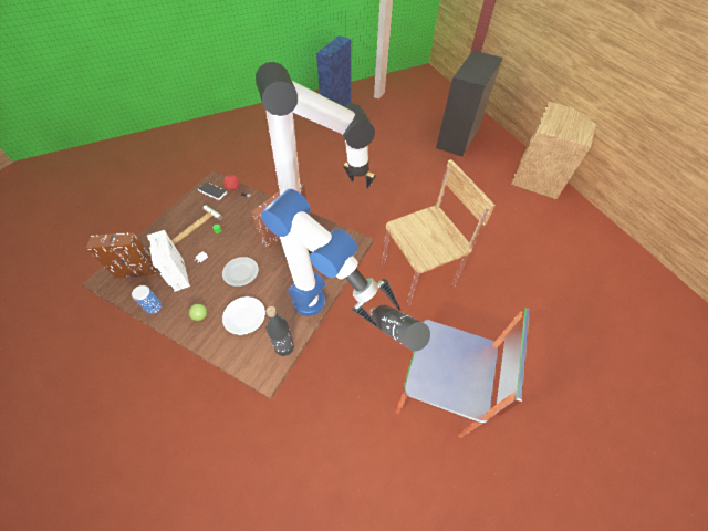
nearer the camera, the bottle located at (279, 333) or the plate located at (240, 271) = the bottle
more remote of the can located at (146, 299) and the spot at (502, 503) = the spot at (502, 503)
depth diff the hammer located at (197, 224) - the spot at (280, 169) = 0.51 meters
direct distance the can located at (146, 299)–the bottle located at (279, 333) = 0.58 meters
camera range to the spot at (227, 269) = 1.59 meters
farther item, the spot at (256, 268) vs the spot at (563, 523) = the spot at (563, 523)
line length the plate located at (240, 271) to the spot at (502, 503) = 1.80 meters
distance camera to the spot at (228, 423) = 2.10 meters
